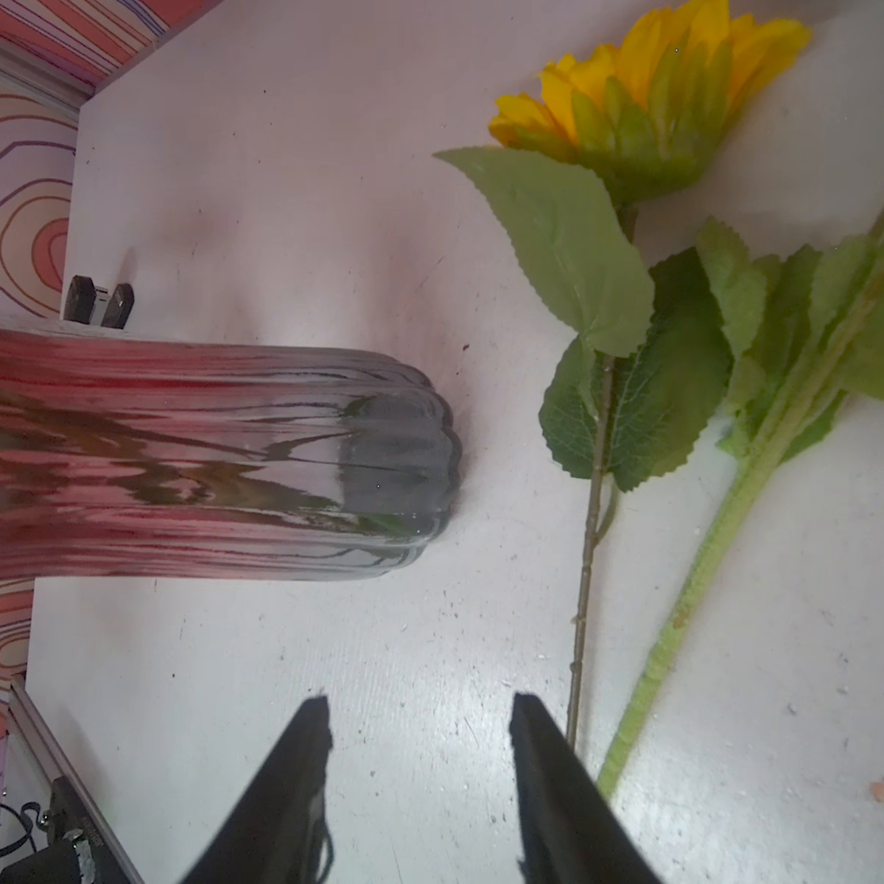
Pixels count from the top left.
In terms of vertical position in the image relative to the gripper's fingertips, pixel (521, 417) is further up.
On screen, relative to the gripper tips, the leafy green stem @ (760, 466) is higher.
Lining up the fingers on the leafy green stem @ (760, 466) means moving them 11.0 centimetres to the right and 0.8 centimetres up.
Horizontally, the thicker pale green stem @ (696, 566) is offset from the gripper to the right.
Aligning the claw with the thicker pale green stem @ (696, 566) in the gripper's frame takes 9.8 centimetres to the right and 3.0 centimetres down.
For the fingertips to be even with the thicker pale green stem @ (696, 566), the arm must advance 7.9 centimetres.
